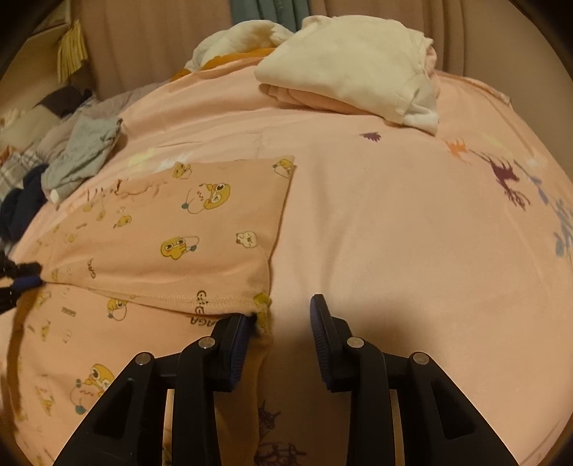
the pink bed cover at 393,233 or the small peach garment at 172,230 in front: pink bed cover
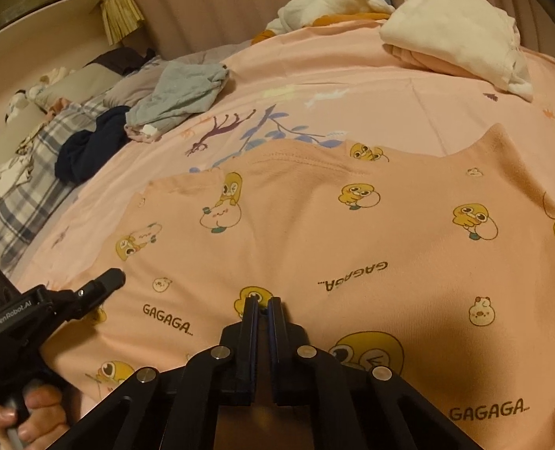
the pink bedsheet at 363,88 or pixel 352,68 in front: pink bedsheet at 363,88
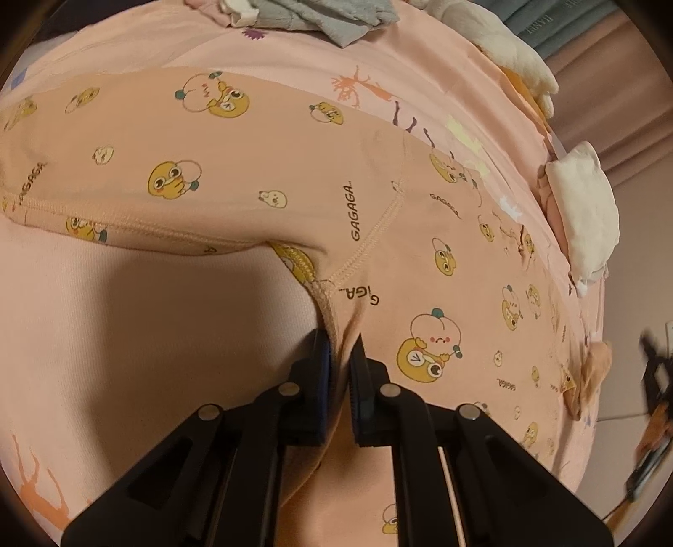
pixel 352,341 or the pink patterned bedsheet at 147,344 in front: pink patterned bedsheet at 147,344
